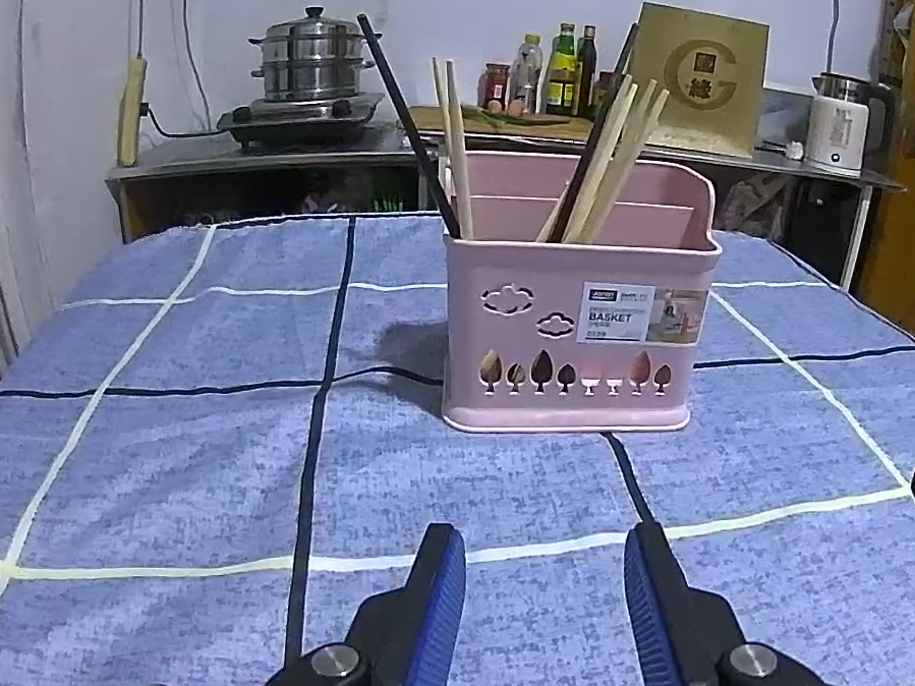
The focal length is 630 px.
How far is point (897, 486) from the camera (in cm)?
32.7
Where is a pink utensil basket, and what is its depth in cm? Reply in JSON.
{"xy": [531, 307], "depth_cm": 32.1}
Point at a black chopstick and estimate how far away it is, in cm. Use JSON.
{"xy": [570, 192], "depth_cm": 32.9}
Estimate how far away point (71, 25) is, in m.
0.781
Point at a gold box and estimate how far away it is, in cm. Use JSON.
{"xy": [706, 59], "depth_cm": 115.1}
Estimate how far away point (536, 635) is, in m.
0.232
